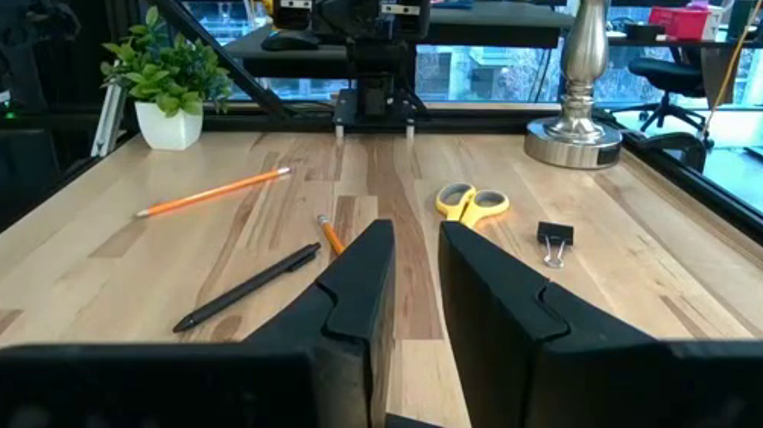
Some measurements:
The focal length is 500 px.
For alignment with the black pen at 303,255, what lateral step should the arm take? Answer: 7.5 cm left
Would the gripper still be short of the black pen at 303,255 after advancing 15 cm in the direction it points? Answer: yes
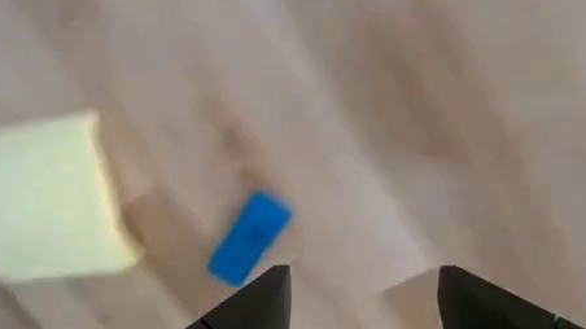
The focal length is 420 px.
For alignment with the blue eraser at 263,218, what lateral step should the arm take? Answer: 4.2 cm left
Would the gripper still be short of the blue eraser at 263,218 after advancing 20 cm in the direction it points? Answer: no
